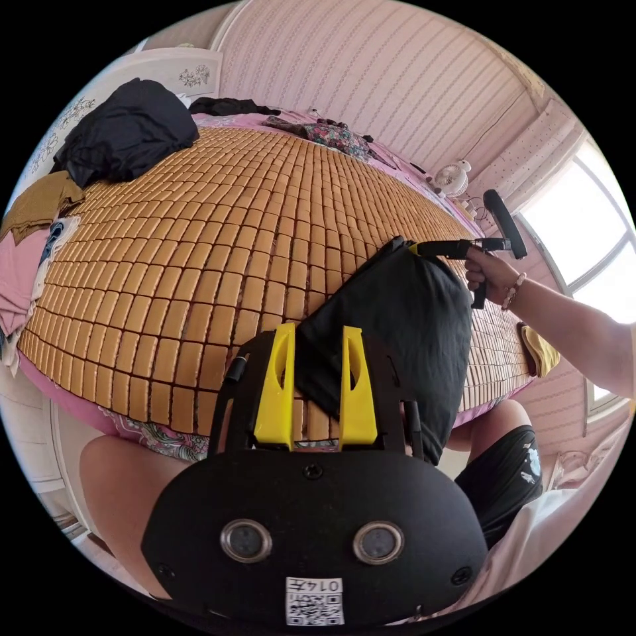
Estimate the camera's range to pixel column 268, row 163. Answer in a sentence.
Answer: It's 33.8 centimeters away.
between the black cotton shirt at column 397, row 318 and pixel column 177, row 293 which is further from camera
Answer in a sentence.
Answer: I'd go with the black cotton shirt at column 397, row 318.
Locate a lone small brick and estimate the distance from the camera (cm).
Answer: I'd need a view that shows the lone small brick, and this one doesn't.
